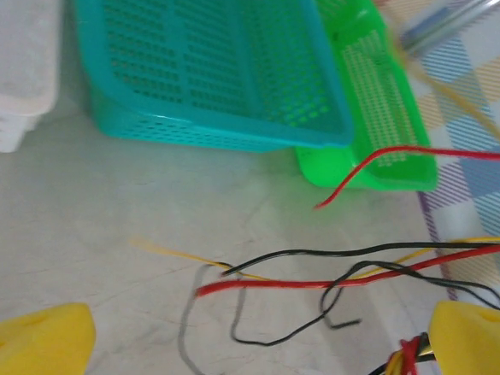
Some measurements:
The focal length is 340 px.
Suppose two grippers wait at opposite side edges of the image. Which one, left or right, has the shorter reach to the white basket at (25, 13)? Answer: left
Which side edge of the image is the white basket at (25, 13) not close to, left or right? Answer: right
